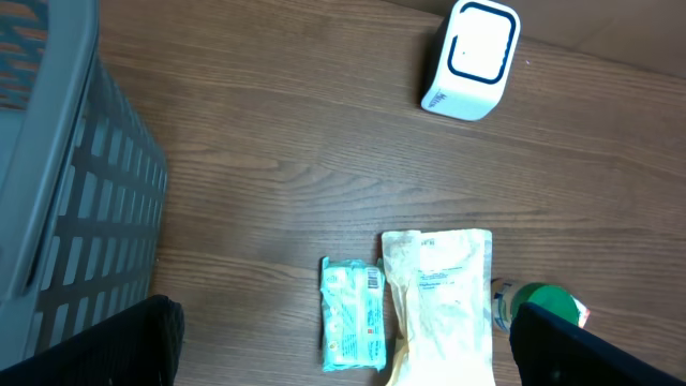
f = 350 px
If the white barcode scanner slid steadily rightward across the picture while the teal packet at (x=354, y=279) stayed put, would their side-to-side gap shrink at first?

No

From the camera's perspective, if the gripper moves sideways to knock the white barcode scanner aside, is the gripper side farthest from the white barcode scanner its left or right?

Left

